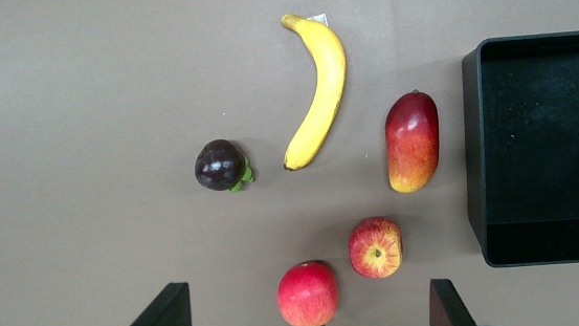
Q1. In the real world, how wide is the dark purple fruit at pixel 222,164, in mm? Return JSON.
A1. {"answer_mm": 62}

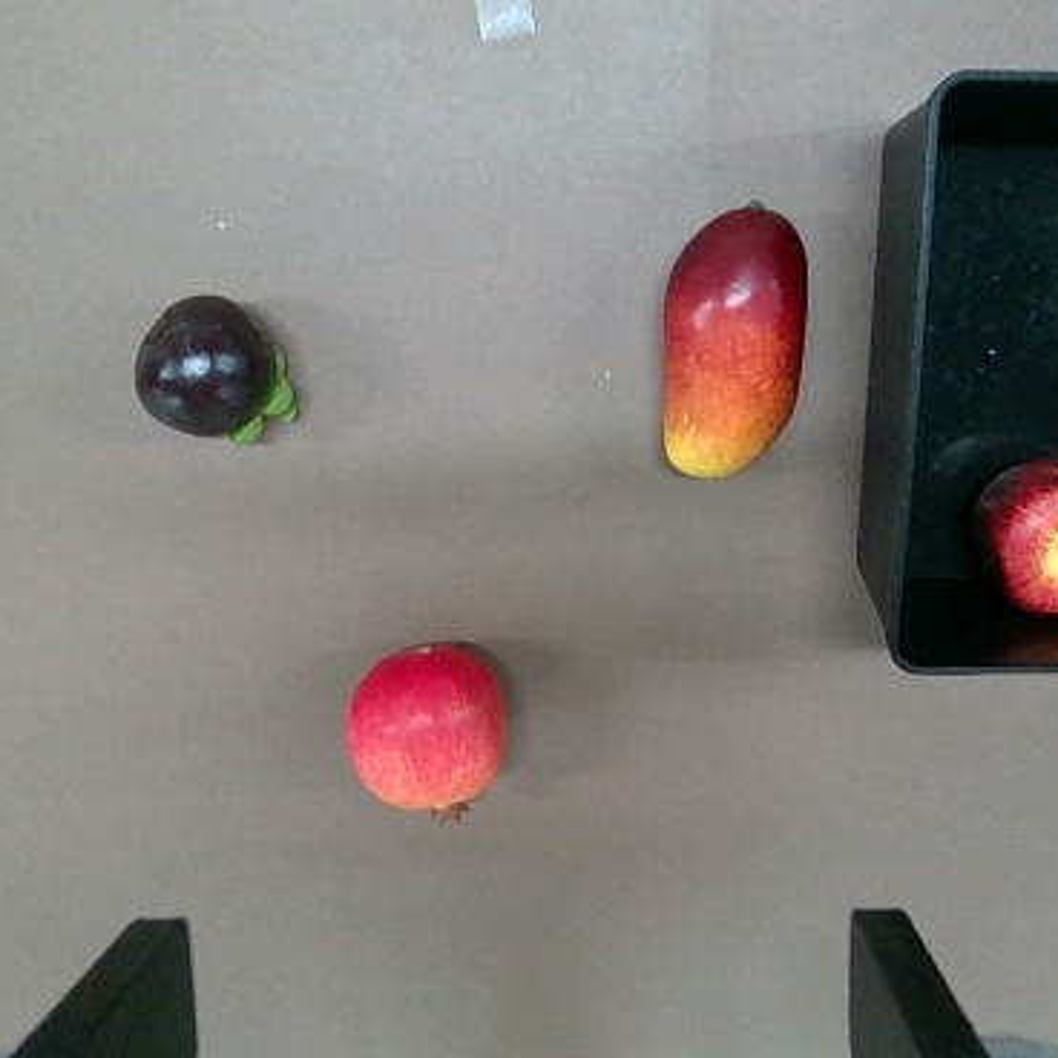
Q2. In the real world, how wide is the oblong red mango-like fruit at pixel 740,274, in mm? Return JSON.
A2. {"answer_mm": 60}

